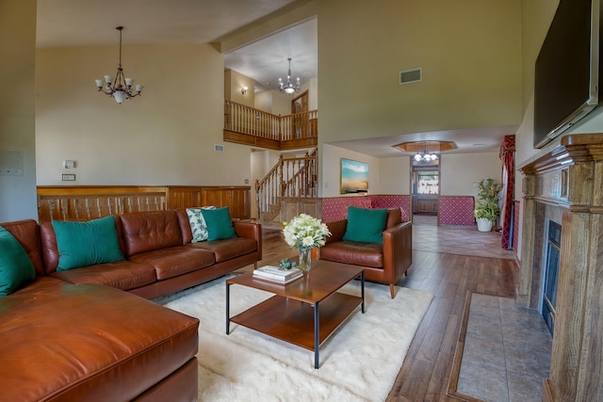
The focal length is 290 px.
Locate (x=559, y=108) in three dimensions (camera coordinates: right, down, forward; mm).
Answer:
(1773, -635, 2002)

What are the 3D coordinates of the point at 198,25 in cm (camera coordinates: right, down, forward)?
(-228, -388, 643)

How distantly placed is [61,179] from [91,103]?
5.59 feet

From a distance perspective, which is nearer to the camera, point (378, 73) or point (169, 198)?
point (378, 73)

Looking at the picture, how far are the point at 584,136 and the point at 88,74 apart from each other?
7816mm

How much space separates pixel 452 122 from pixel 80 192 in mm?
7404

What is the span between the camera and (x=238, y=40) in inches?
303

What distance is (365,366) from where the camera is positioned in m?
1.87

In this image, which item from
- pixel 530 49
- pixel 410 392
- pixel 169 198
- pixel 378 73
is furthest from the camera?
pixel 169 198

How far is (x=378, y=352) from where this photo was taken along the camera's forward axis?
2033 mm

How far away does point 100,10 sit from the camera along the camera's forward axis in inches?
191

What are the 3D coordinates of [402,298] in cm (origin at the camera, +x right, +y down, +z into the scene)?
(104, 100, 297)

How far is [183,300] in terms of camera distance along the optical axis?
2926mm

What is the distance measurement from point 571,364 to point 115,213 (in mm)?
5928

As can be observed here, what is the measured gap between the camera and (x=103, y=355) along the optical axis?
1151 mm

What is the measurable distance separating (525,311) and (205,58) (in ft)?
27.0

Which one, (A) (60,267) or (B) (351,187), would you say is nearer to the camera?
(A) (60,267)

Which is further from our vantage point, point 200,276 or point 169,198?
point 169,198

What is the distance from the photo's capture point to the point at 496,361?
196cm

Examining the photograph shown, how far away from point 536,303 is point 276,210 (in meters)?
6.42

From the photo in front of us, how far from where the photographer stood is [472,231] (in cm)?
764

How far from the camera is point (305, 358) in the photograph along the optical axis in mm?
1970

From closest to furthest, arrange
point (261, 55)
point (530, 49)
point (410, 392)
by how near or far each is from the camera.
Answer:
point (410, 392) → point (530, 49) → point (261, 55)
